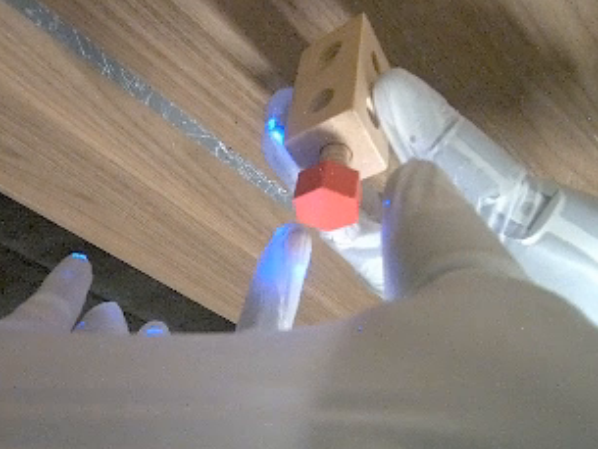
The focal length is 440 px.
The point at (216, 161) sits 365 mm from the camera.
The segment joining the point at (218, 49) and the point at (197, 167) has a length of 111 mm.
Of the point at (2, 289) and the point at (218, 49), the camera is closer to the point at (218, 49).
